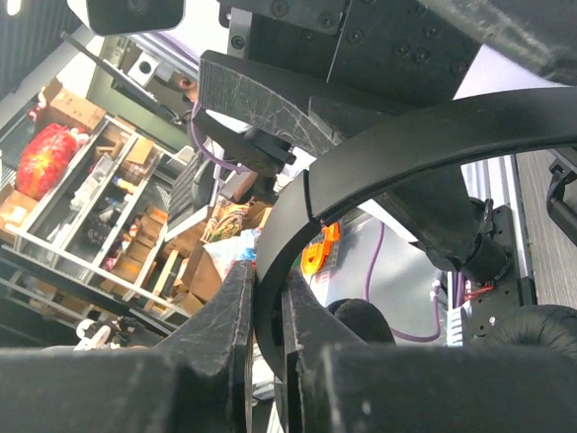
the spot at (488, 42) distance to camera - 9.0 centimetres
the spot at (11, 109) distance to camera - 379.2 centimetres
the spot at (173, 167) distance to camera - 419.2 centimetres
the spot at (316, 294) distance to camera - 101.8 centimetres
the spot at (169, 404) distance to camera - 4.2 centimetres
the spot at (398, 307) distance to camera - 74.8 centimetres
